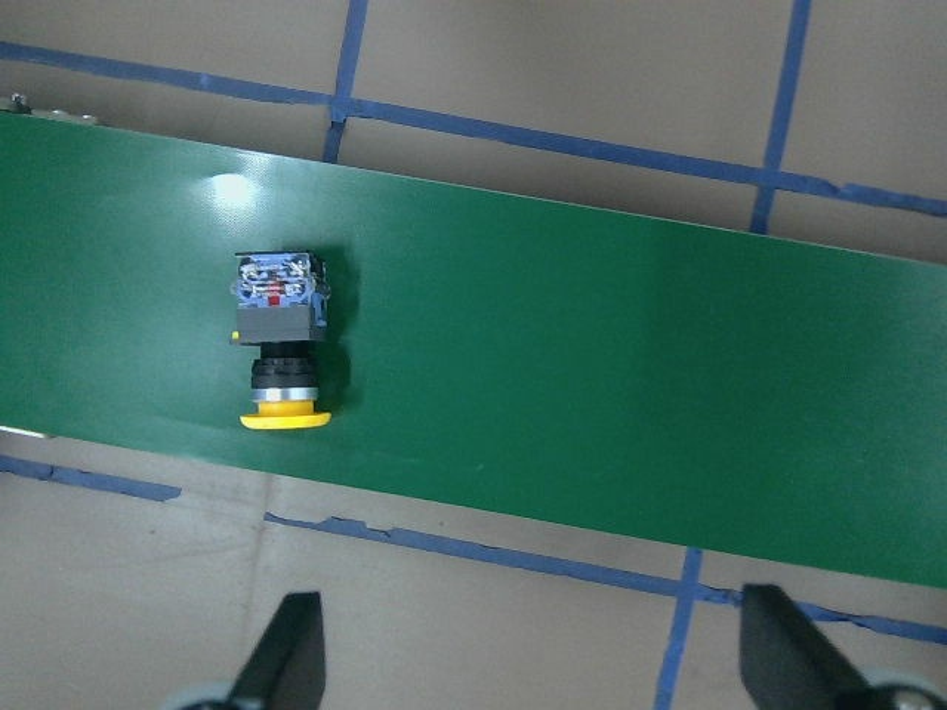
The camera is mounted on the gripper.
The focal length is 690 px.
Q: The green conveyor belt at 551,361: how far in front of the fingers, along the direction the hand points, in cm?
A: 17.1 cm more.
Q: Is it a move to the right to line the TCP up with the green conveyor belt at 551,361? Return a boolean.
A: True
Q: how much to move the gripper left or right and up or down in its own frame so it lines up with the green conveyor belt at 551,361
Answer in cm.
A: The gripper should go 2.2 cm right and 3.8 cm up.
